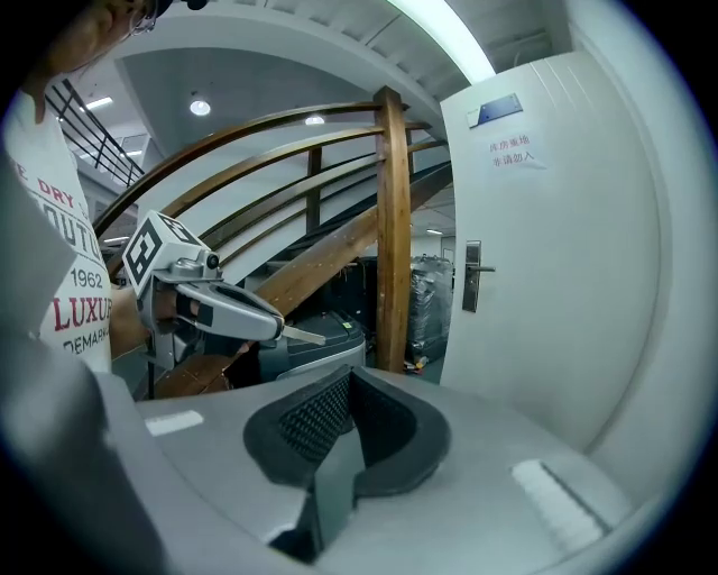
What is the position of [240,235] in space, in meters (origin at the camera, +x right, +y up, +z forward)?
(-1.355, 0.592, 1.713)

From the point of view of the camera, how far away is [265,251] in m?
1.926

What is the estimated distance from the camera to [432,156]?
263.3cm

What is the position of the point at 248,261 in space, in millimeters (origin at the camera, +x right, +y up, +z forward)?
(-1303, 300, 1830)

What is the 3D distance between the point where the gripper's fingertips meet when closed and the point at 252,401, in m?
0.065

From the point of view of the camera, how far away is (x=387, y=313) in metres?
1.071

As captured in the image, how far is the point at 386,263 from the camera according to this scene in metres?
1.050

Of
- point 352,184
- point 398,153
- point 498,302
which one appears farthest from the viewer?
point 352,184

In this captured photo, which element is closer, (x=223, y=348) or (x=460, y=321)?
(x=223, y=348)

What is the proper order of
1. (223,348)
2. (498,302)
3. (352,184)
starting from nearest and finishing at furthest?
1. (223,348)
2. (498,302)
3. (352,184)

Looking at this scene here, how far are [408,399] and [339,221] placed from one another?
188.0 cm

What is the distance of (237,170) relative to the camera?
50.4cm

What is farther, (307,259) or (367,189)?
(367,189)

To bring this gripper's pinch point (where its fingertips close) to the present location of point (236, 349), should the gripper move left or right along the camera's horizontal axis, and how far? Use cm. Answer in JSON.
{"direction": "left", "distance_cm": 13.2}

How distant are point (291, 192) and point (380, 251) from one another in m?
0.639

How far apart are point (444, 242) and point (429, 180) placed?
3.358 meters

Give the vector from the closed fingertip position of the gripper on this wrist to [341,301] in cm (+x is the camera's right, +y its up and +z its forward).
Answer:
(-13.3, -8.9, 142.9)

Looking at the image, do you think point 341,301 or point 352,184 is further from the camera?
point 352,184

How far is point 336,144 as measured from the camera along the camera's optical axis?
6.959 feet

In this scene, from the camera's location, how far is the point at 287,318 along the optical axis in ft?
3.185

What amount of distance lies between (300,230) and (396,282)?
65.36 inches

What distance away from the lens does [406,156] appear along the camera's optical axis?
0.962m

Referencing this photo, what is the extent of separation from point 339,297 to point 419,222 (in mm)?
3495

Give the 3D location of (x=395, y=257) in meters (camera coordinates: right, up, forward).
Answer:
(0.230, 0.169, 0.990)

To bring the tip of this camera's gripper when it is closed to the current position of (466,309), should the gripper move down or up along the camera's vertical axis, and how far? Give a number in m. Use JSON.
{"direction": "down", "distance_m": 0.066}

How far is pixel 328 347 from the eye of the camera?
771 mm

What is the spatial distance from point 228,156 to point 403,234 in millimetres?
2280
